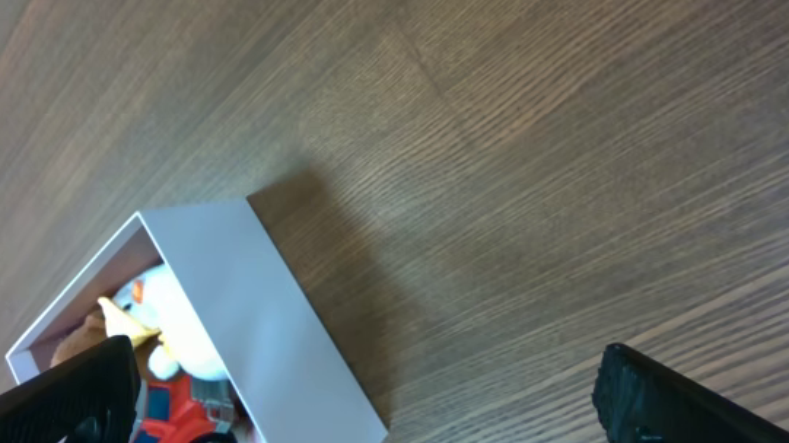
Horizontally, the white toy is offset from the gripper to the left.
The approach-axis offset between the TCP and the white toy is 17.3 cm.
